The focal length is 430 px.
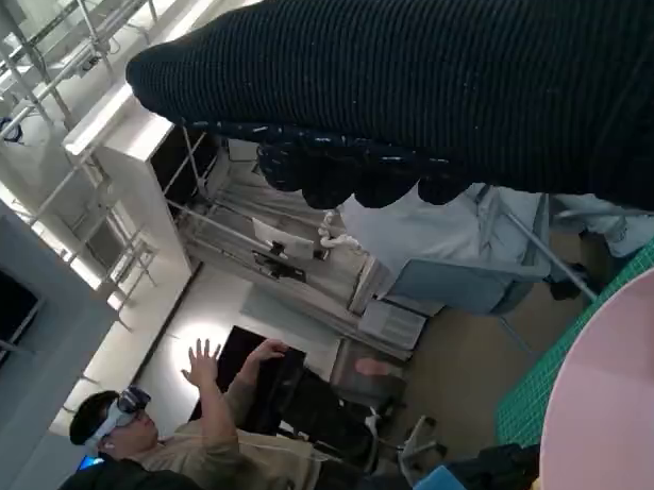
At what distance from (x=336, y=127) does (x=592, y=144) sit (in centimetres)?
4.5

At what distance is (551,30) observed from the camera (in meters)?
0.069

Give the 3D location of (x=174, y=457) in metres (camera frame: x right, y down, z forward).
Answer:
(-0.379, 0.531, 1.059)

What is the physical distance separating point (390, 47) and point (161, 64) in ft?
0.168

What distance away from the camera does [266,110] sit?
3.54 inches

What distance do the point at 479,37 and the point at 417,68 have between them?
0.037 feet

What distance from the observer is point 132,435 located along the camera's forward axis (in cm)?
111.7

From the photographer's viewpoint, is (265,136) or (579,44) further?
(265,136)

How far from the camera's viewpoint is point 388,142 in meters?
0.084

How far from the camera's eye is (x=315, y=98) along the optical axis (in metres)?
0.085

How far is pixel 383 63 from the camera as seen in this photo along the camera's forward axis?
79mm

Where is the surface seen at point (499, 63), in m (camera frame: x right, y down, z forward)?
(0.029, -0.031, 0.073)

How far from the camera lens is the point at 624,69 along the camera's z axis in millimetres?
64

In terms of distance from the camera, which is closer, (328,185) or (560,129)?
(560,129)

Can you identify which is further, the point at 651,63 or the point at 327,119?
the point at 327,119

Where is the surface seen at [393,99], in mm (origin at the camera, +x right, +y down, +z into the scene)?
(13, -27, 80)

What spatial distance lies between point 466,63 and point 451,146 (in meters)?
0.014

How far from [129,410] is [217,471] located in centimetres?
30.3

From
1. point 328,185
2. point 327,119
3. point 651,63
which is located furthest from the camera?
point 328,185

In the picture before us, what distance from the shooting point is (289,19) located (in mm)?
86

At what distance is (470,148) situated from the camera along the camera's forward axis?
79 millimetres

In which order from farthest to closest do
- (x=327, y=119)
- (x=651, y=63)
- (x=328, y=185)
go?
(x=328, y=185) → (x=327, y=119) → (x=651, y=63)
